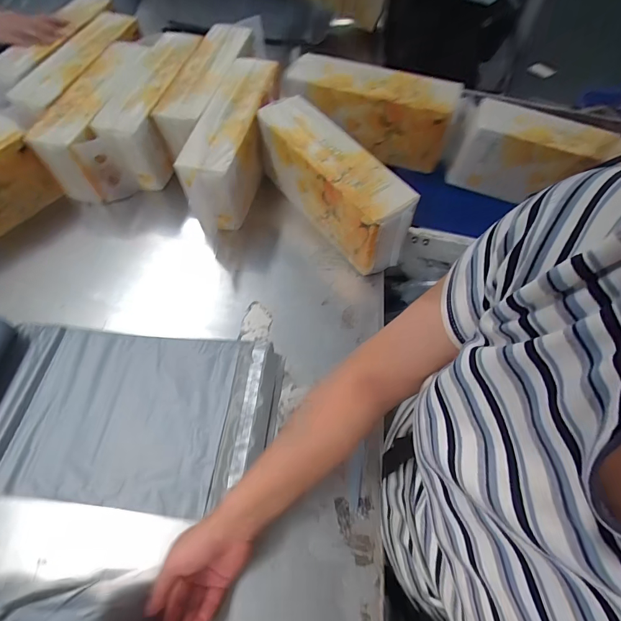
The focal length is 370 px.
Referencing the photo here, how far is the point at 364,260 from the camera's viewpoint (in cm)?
56.7

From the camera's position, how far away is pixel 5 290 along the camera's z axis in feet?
2.022

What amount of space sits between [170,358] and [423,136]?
0.543m

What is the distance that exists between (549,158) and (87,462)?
0.832m

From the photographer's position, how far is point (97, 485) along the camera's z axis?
0.465 metres

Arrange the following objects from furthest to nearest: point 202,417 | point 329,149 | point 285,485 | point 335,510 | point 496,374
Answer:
point 329,149, point 202,417, point 335,510, point 285,485, point 496,374

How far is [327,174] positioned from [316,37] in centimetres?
58.3

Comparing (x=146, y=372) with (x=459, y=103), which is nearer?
(x=146, y=372)

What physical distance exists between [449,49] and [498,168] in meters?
0.338

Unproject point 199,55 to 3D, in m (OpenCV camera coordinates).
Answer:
(-0.213, -0.487, 0.706)

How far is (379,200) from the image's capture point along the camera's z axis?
1.686 feet

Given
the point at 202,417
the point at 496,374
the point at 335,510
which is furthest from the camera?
the point at 202,417

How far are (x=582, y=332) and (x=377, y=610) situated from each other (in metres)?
0.392

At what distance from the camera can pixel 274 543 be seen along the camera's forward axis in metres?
0.434

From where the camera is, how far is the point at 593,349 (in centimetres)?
18.3

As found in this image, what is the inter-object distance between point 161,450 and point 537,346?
461 millimetres

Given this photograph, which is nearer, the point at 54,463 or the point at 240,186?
the point at 54,463

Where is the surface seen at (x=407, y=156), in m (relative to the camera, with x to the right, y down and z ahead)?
(0.178, -0.284, 0.683)

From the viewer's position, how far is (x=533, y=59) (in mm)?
1586

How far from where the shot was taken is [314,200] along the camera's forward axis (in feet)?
2.007

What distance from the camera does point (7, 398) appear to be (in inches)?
20.47

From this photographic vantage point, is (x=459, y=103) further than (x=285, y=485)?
Yes

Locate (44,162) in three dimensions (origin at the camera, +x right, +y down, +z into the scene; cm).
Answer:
(-45.4, -25.3, 63.1)
